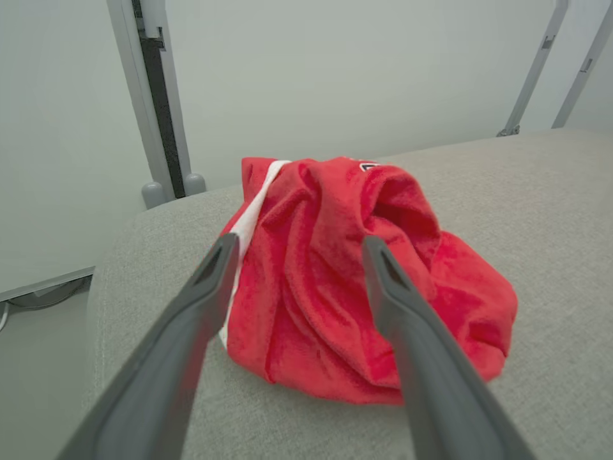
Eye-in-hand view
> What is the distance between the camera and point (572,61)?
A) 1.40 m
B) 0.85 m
B
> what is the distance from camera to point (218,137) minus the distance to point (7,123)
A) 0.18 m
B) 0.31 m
A
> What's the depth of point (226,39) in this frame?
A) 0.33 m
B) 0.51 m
B
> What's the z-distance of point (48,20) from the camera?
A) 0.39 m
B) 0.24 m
A
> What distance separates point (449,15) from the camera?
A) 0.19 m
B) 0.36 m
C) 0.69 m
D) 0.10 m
C
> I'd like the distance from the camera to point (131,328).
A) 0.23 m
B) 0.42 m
A
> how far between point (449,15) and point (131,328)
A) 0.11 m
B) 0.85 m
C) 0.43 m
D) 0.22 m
B
